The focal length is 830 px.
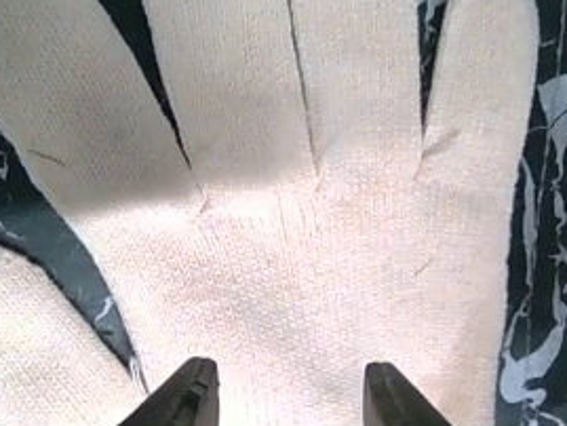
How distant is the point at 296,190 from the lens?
19.2 cm

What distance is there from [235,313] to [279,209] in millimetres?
26

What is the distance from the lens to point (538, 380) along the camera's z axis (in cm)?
23.6

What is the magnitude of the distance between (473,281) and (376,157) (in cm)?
4.4

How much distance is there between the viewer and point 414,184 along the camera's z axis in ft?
0.658

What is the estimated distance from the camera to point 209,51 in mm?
178

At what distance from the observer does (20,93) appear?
6.67 inches

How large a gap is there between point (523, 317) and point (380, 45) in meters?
0.089

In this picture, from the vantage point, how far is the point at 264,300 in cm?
19.5

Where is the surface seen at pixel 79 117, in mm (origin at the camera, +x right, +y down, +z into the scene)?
(-42, -20, 173)

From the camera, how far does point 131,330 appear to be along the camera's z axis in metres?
0.190

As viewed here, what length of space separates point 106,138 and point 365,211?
0.063m

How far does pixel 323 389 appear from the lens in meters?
0.205

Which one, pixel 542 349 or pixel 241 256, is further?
pixel 542 349

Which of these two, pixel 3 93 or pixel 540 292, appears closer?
pixel 3 93

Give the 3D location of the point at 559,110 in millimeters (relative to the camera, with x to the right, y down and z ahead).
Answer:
(71, -26, 215)

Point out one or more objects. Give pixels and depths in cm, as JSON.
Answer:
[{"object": "cream glove", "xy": [291, 165], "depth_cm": 19.0}]

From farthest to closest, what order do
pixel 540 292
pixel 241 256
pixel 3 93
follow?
pixel 540 292
pixel 241 256
pixel 3 93
